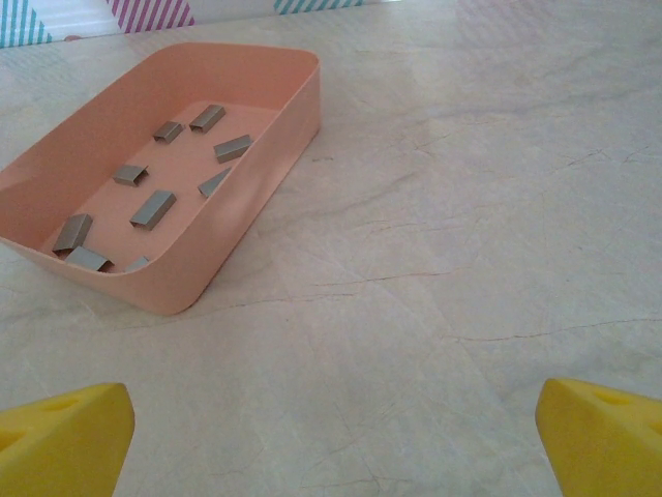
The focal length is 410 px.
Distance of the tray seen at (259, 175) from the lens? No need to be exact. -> 0.21 m or so.
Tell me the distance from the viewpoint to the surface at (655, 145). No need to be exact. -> It's roughly 0.22 m from the lens.
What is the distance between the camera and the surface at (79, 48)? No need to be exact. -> Somewhere near 0.42 m.
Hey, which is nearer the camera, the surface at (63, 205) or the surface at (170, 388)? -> The nearer one is the surface at (170, 388).
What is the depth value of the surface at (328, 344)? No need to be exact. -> I'd estimate 0.17 m.
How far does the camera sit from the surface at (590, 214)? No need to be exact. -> Approximately 0.20 m.
